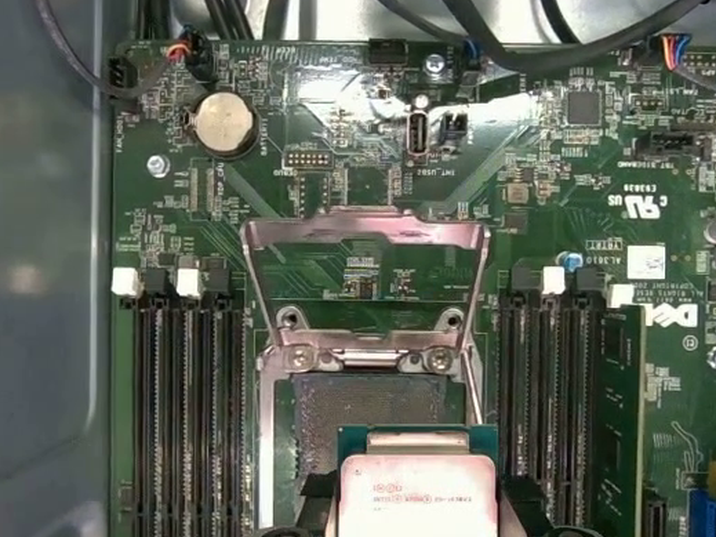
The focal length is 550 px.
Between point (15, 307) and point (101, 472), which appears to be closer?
point (15, 307)

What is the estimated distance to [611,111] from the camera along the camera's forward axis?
18.5cm

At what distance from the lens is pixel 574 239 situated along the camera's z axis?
185 mm

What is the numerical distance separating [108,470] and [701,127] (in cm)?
23.8

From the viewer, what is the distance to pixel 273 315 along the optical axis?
18.4cm

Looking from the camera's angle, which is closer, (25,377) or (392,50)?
(25,377)

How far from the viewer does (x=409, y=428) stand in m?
0.150

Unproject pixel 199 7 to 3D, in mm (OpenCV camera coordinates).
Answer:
(-59, -97, 209)

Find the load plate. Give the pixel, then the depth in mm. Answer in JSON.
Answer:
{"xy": [363, 232], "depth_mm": 132}

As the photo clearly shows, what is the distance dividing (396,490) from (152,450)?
95mm

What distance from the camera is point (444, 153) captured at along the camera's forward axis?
18.8 cm

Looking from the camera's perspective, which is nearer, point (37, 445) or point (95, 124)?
point (37, 445)

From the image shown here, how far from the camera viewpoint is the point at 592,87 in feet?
0.609

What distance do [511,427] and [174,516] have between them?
4.75 inches

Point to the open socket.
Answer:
(363,420)

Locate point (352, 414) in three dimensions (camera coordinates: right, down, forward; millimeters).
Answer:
(-2, 50, 184)

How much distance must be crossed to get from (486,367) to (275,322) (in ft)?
0.239

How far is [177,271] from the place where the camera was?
0.193 m

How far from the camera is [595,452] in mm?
177
